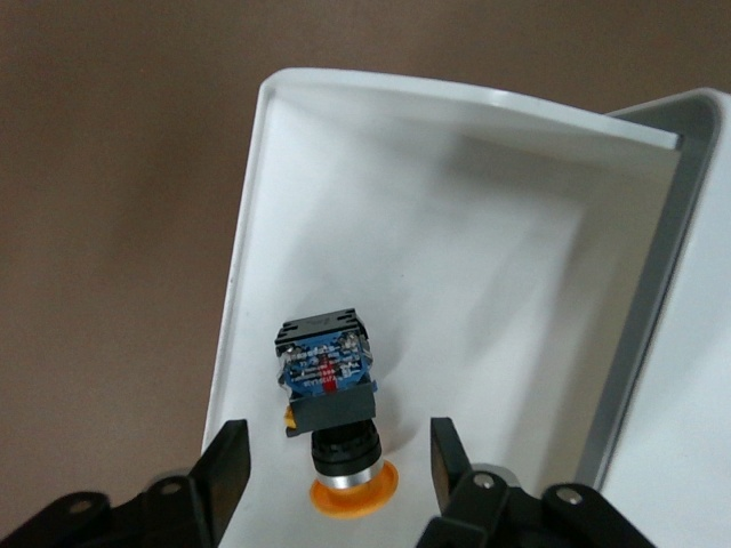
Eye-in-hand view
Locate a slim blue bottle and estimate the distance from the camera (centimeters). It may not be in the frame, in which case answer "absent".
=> absent
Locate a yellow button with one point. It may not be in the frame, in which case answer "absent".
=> (331, 405)
